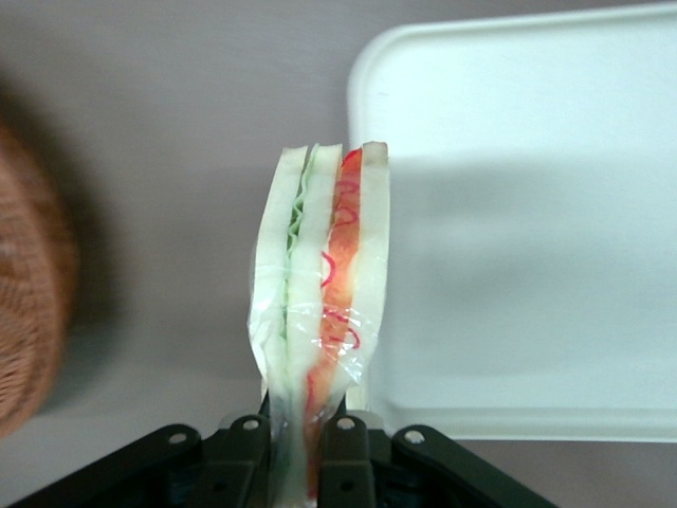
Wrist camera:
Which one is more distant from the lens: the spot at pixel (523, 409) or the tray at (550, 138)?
spot at pixel (523, 409)
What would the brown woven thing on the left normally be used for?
It looks like a basket, which is normally used for holding or carrying things such as bread or fruit.
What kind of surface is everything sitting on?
It is a plain, smooth grey surface, like a tabletop.
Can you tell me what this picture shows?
A black gripper is holding a sandwich in clear wrapping over a grey surface, with a pale tray on the right and part of a brown woven basket on the left.
